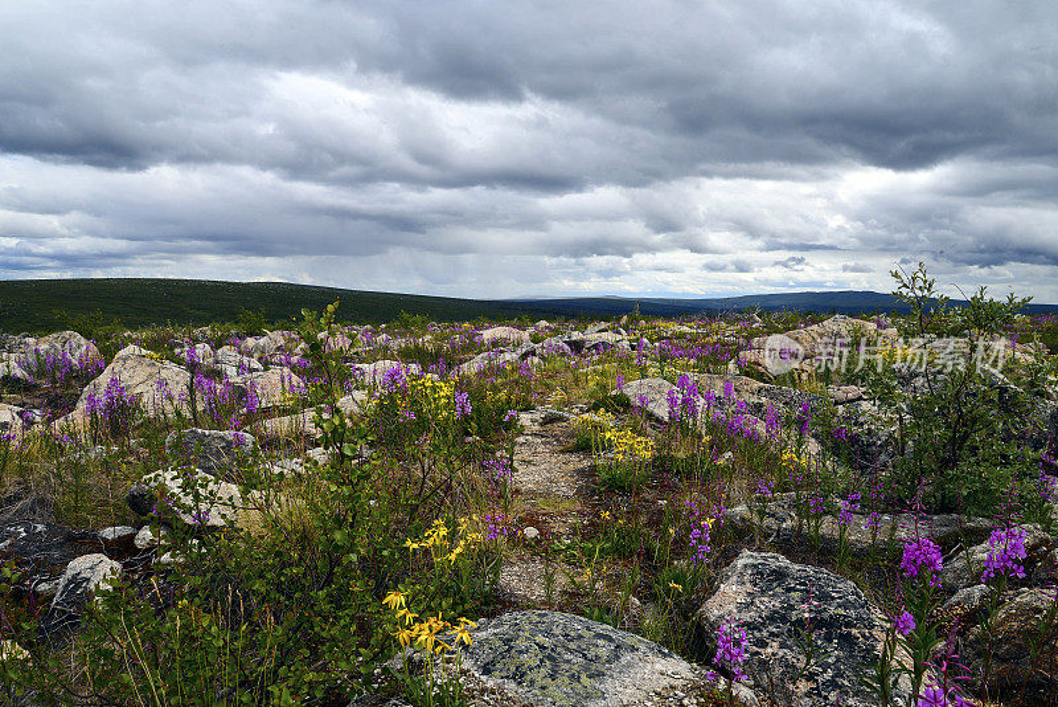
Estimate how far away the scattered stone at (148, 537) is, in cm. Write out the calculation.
Edges: (133, 542), (167, 542)
True size ≈ 28.2 cm
Apparent size = 167 - 133 = 34 px
Focal length ≈ 510 px
Depth = focal length · true size / apparent size = 510 · 28.2 / 34 = 423.0 cm
